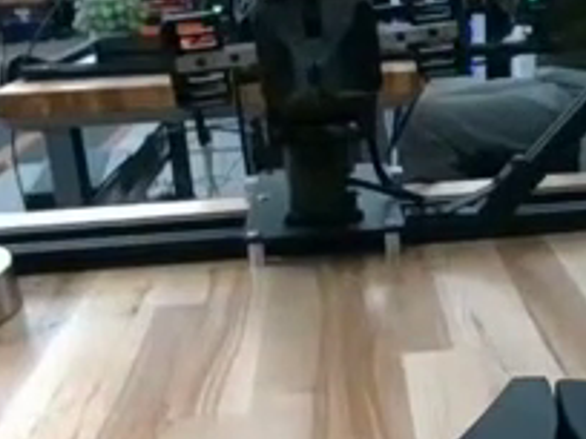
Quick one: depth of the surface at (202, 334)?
65.0 centimetres.

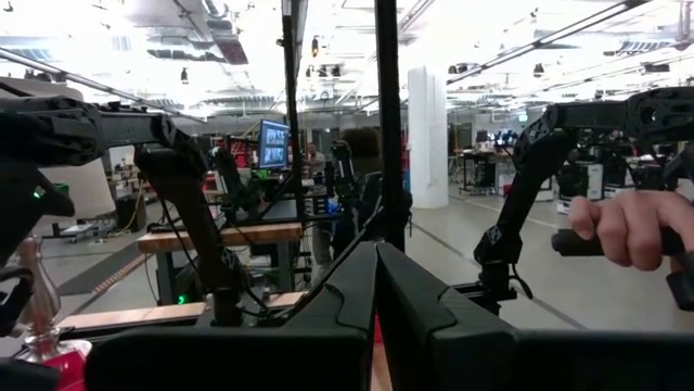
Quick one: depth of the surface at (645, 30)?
463.6 centimetres.

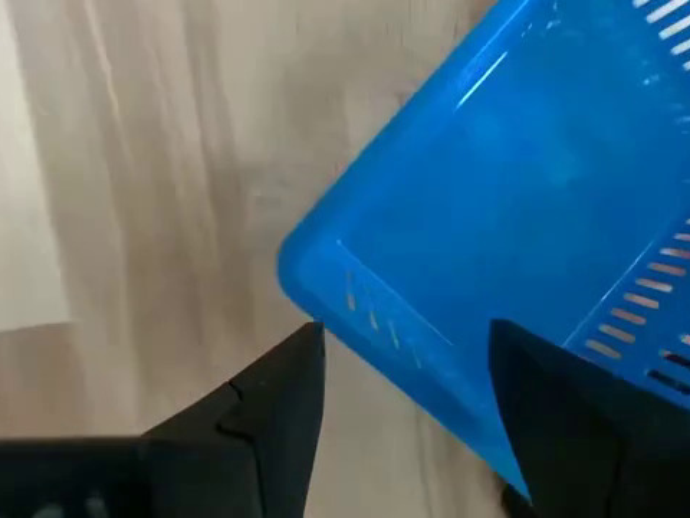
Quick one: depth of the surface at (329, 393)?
15.5 centimetres.

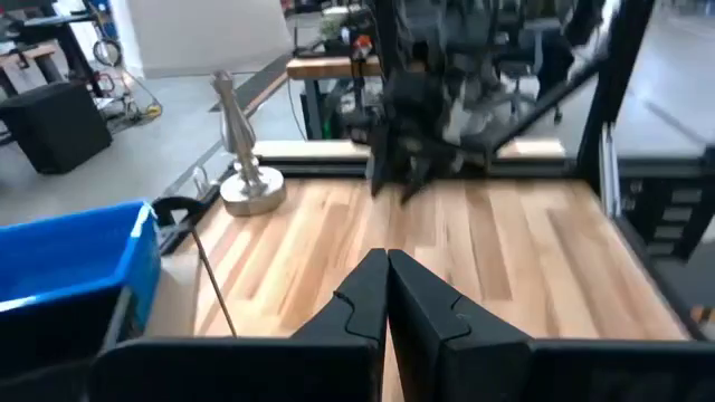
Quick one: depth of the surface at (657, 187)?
67.2 centimetres.

